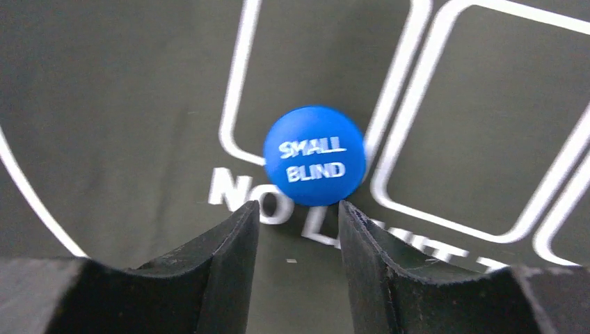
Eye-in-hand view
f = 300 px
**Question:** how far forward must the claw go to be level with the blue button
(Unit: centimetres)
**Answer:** 1.1 centimetres

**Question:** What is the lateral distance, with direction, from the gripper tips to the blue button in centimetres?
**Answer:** 0.8 centimetres right

